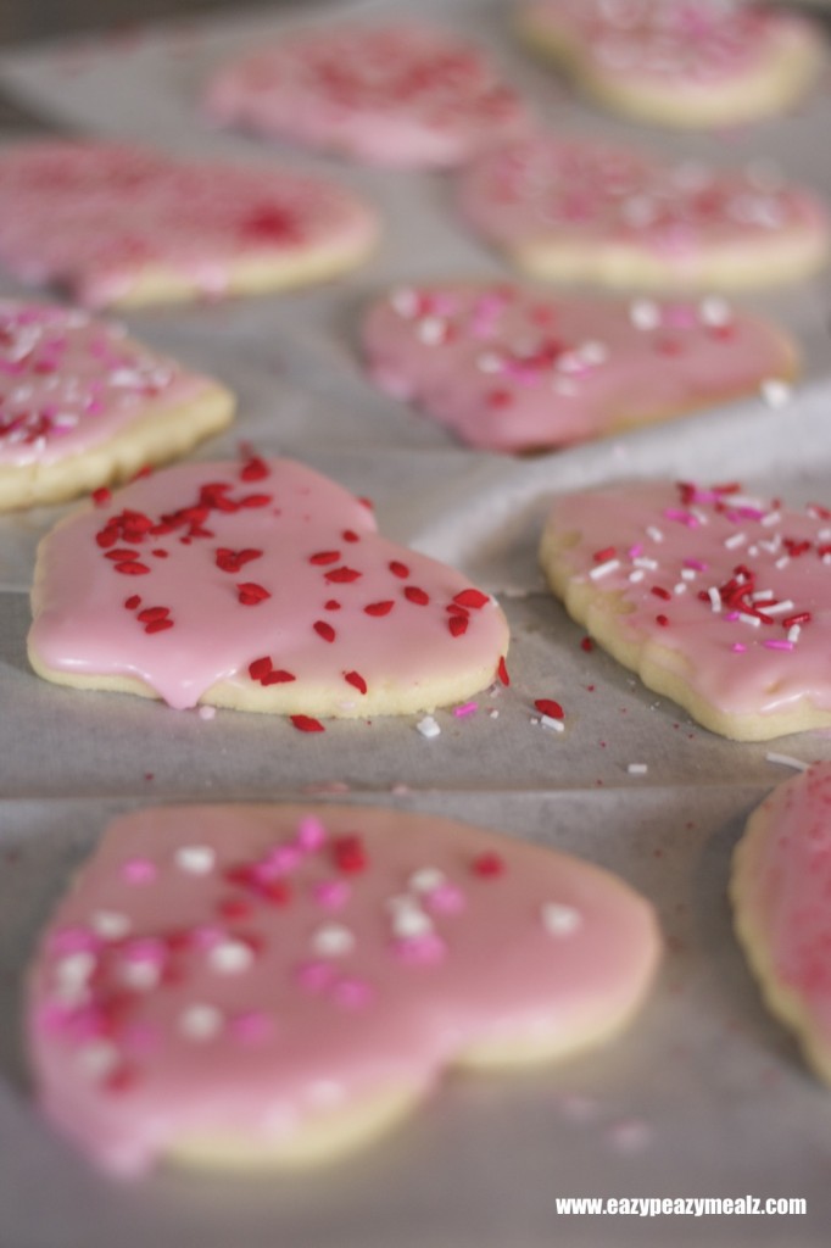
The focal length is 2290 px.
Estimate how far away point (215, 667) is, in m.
0.299
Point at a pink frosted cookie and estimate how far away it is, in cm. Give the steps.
Pixel: (313, 975)
Opposite edges: (29, 1025), (653, 920)
Span in the image = √((653 − 29)² + (1025 − 920)²) = 633 px
Real span ≈ 7.0 cm
Distance from the camera = focal length × real span ÷ span in the image = 2290 × 7.0 ÷ 633 = 25.3 cm
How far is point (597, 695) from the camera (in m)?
0.315
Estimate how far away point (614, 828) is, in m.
0.288
